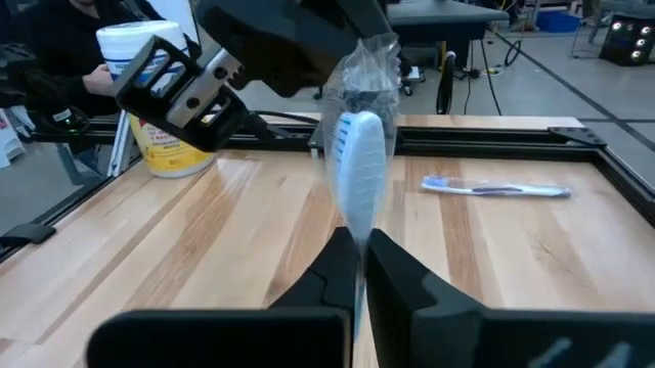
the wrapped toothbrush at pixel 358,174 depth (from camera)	9.2 cm
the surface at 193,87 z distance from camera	15.7 cm
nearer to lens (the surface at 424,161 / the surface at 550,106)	the surface at 424,161
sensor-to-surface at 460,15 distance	85.3 cm
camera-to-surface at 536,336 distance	3.5 cm
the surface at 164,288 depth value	33.3 cm
